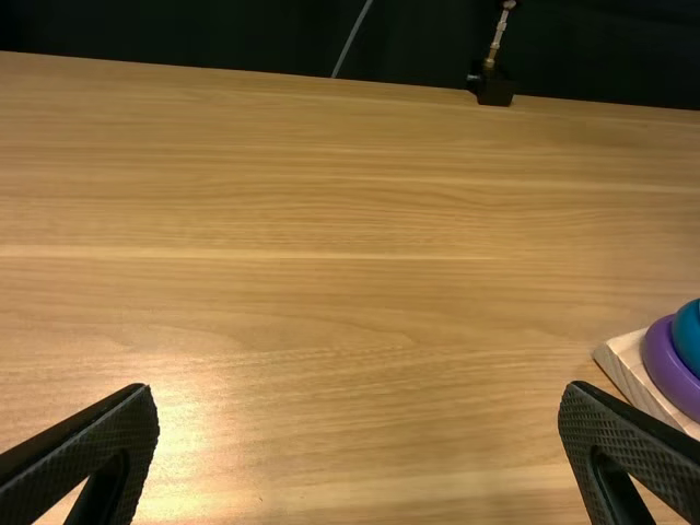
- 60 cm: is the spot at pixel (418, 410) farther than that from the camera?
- No.
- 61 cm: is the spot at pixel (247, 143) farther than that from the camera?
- No.
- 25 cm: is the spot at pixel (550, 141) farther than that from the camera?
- Yes.
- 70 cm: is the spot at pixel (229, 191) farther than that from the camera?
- No.
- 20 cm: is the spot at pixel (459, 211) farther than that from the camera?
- Yes.
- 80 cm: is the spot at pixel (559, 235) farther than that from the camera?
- No.
